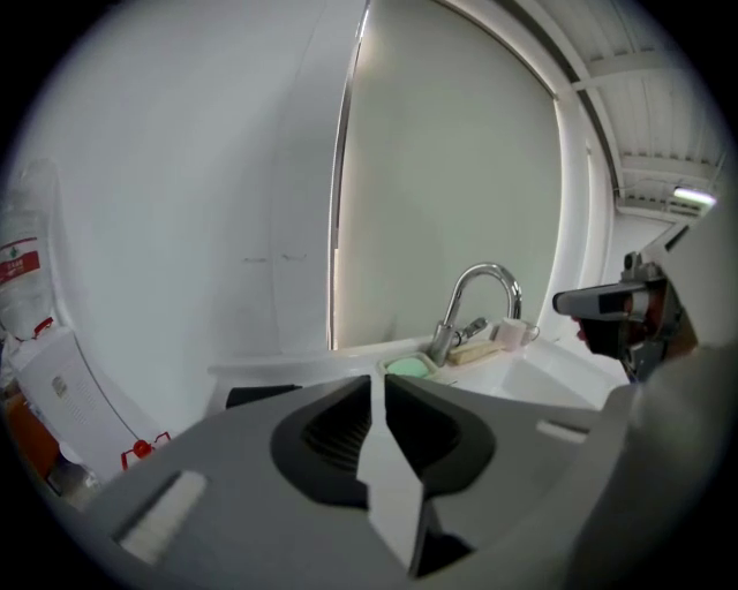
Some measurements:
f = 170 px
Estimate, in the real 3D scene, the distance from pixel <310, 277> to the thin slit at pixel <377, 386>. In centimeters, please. ~24.5 cm.
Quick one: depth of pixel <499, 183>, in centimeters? ~52.5 cm.
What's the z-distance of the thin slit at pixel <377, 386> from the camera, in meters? ~0.318 m.
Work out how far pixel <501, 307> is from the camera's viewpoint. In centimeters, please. ~72.9 cm.
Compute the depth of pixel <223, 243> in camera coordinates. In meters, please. ~0.237 m.
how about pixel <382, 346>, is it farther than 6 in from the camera Yes.
